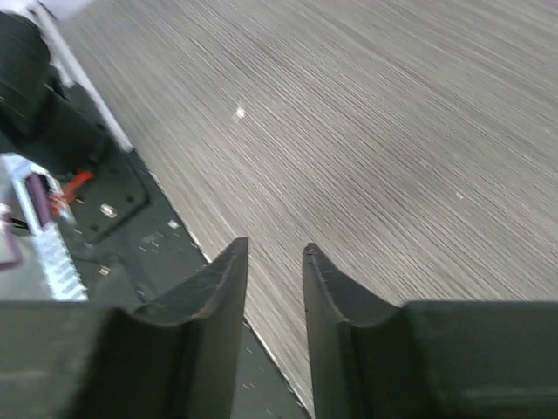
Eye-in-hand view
i need the depth for point <485, 232>
Report lengths in centimetres.
Maybe 22.5 cm.
Which one is closer to the lens, point <444, 20> or point <487, 108>, in this image?
Point <487, 108>, by the look of it.
I'd like the distance from the camera to point <446, 228>. Report lengths in centimetres.
Depth: 23.2 cm.
Can you tell how far point <508, 101> is from the camera, in centimetres?
25.4 cm, roughly.
At what distance from the camera does point <275, 329> appear, in centimetres?
23.7 cm from the camera.
Camera distance of point <286, 96>, in centimetres?
Roughly 31.0 cm from the viewpoint.
